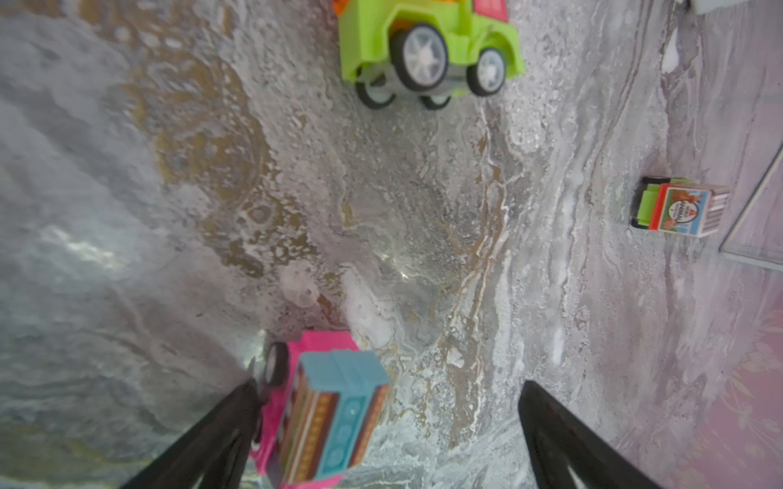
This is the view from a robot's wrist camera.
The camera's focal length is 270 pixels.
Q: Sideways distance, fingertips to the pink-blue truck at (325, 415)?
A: That's 1.7cm to the left.
